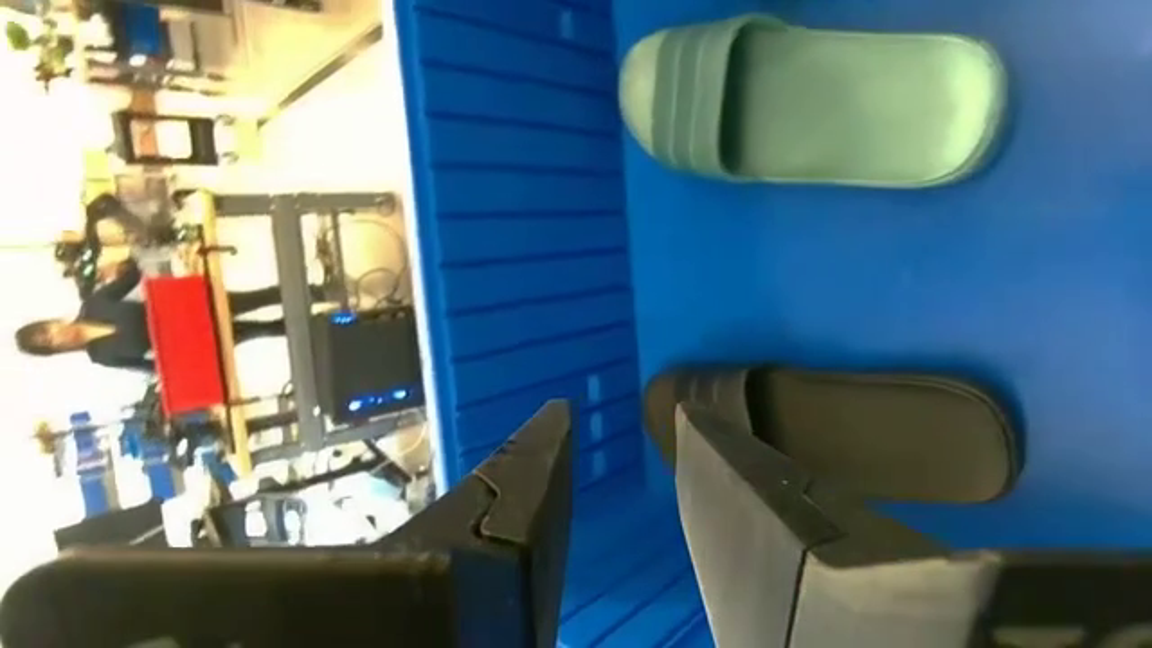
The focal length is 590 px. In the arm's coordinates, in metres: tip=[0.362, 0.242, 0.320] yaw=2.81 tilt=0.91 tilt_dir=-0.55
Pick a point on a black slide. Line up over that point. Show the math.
Black slide: at (906, 434)
Going straight down, the gripper lands at: (1067, 298)
Error right in the image ≈ -0.064 m
Error up in the image ≈ -0.088 m
Image right, in the arm's axes = (cos(yaw), sin(yaw)) = (cos(2.81), sin(2.81)) = (-0.946, 0.326)
Image up, in the arm's axes = (-sin(yaw), cos(yaw)) = (-0.326, -0.946)
Move = error right × image right + error up × image up = -0.064 × (-0.946, 0.326) + (-0.088) × (-0.326, -0.946) = (0.089, 0.062) m
Target = tip + move = (0.362, 0.242) + (0.089, 0.062) = (0.451, 0.304) m
Length of the move = √(0.089² + 0.062²) = 0.108 m
Already lined up (within 0.02 m)? 0.108 ≥ 0.02, so no
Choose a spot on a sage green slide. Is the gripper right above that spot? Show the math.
Sage green slide: at (765, 99)
Going straight down, the gripper lands at: (1067, 298)
Error right in the image ≈ -0.155 m
Error up in the image ≈ 0.114 m
Image right, in the arm's axes = (cos(yaw), sin(yaw)) = (cos(2.81), sin(2.81)) = (-0.946, 0.326)
Image up, in the arm's axes = (-sin(yaw), cos(yaw)) = (-0.326, -0.946)
Move = error right × image right + error up × image up = -0.155 × (-0.946, 0.326) + 0.114 × (-0.326, -0.946) = (0.109, -0.158) m
Target = tip + move = (0.362, 0.242) + (0.109, -0.158) = (0.471, 0.084) m
Length of the move = √(0.109² + (-0.158)²) = 0.192 m
Lined up (within 0.02 m)? 0.192 ≥ 0.02, so no
